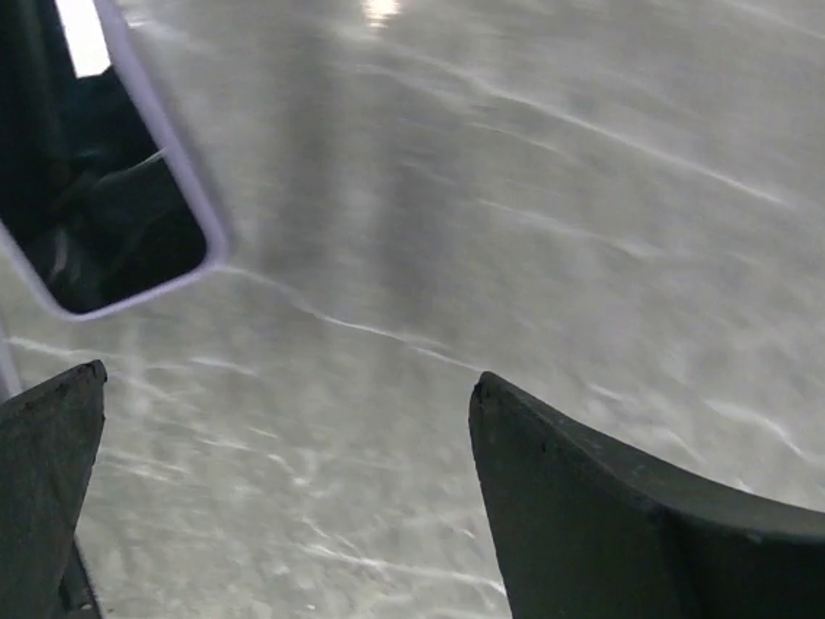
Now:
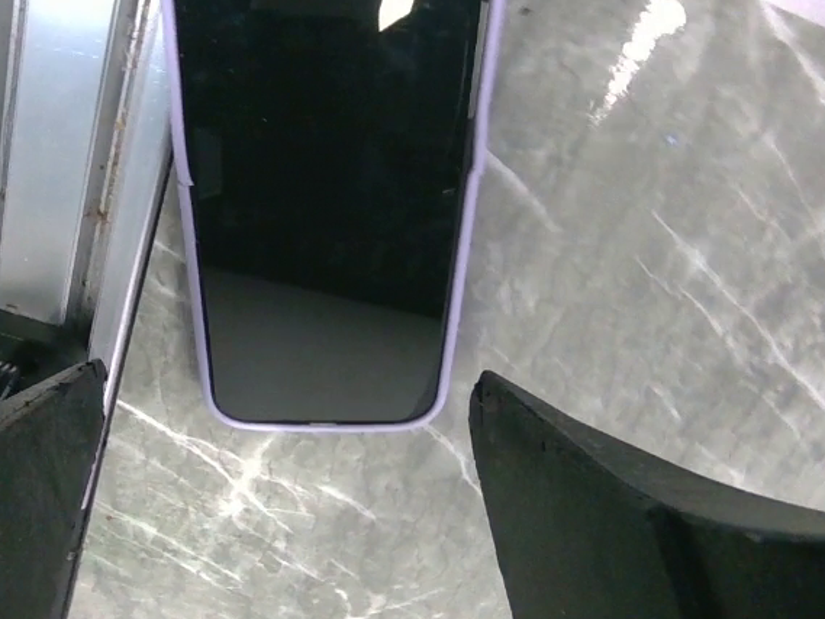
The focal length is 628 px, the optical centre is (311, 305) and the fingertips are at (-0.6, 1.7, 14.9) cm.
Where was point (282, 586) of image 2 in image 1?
[224, 466]
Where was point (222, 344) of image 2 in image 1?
[34, 254]
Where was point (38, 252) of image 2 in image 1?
out of view
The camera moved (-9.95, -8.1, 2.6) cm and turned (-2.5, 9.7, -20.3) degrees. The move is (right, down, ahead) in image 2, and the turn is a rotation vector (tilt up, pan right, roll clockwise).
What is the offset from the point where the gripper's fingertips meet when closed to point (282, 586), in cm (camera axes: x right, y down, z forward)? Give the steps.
Same point in image 1: (224, 466)
Lens distortion: small
With the camera's turn undone = (224, 466) rotated by (2.5, -9.7, 20.3) degrees = (67, 384)
Shift in x = 67 - 282 = -215 px
Pixels from centre = 67 - 311 = -244 px
Depth = (focal length * move right - pixels from centre * move ahead) / shift = (628 * (-9.95) - (-244) * 2.6) / (-215) = (-6248.6 - (-634.4)) / (-215) = -5614.2 / (-215) = 26.1 cm
Right of the camera = (x - centre x) * depth / focal length = (282 - 311) * 26.1 / 628 = -1.2 cm
Down from the camera = (y - centre y) * depth / focal length = (586 - 305) * 26.1 / 628 = 11.7 cm
From the fingertips = (right, down, depth) - fingertips = (-1.2, 11.7, 26.1) - (-0.6, 1.7, 14.9) = (-0.6, 10.0, 11.2) cm
Would the fingertips close on that exact spot? no
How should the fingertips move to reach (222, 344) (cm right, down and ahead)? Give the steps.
Same point in image 1: (34, 254)
Lens distortion: small
With the camera's turn undone = (34, 254) rotated by (2.5, -9.7, 20.3) degrees = (-60, 98)
Shift in x = -60 - 222 = -282 px
Pixels from centre = -60 - 311 = -371 px
Depth = (focal length * move right - pixels from centre * move ahead) / shift = (628 * (-9.95) - (-371) * 2.6) / (-282) = (-6248.6 - (-964.6)) / (-282) = -5284 / (-282) = 18.7 cm
Right of the camera = (x - centre x) * depth / focal length = (222 - 311) * 18.7 / 628 = -2.7 cm
Down from the camera = (y - centre y) * depth / focal length = (344 - 305) * 18.7 / 628 = 1.2 cm
From the fingertips = (right, down, depth) - fingertips = (-2.7, 1.2, 18.7) - (-0.6, 1.7, 14.9) = (-2.1, -0.5, 3.8) cm
Would the fingertips close on that exact spot? no
